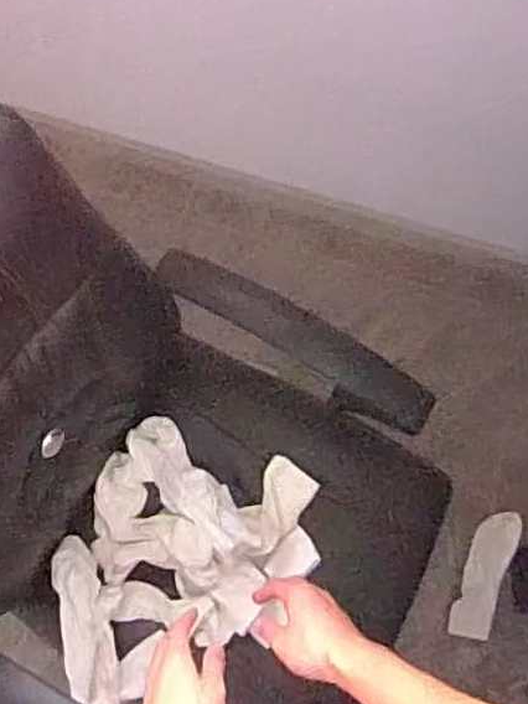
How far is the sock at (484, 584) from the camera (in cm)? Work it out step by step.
Edges: (506, 511), (463, 639)
Real size: about 26.3 cm
Size in the image = sqrt((506 - 463)^2 + (639 - 511)^2) = 135 px
Focal length: about 730 px
Depth = focal length * real size / size in the image = 730 * 26.3 / 135 = 142.2 cm
